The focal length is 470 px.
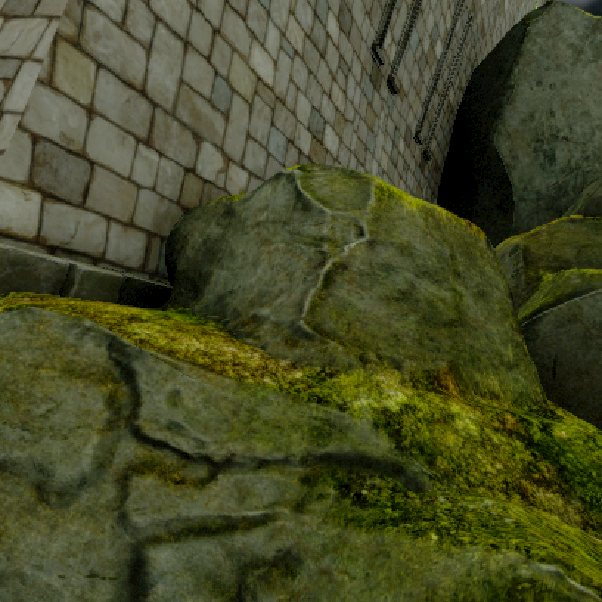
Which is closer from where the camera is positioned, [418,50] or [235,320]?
[235,320]

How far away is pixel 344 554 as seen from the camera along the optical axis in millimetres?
1289

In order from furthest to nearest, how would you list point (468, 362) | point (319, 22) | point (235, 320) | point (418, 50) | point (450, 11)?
point (450, 11) > point (418, 50) > point (319, 22) > point (235, 320) > point (468, 362)

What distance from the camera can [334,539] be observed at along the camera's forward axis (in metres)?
1.34

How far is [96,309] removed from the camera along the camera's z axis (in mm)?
2344

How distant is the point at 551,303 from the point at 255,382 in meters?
2.59

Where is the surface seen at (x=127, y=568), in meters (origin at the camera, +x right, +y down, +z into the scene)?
(-0.56, 0.87, 1.51)

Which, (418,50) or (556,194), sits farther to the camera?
(556,194)

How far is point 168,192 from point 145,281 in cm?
96

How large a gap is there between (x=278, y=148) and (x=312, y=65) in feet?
4.68

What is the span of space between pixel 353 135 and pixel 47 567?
7567 millimetres

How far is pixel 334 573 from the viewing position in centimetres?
126

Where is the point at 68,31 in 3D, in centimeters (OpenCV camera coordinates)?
(-163, -188, 337)

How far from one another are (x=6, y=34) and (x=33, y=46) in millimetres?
428

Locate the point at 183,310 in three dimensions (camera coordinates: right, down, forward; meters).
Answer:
(-0.89, 0.08, 3.58)

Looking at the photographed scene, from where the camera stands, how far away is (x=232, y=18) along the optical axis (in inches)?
193

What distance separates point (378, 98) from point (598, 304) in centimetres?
669

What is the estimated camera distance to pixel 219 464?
1.58 m

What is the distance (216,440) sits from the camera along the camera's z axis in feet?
5.31

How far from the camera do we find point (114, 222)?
3.88m

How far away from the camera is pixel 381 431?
1638 mm

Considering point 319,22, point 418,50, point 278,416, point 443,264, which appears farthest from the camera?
point 418,50
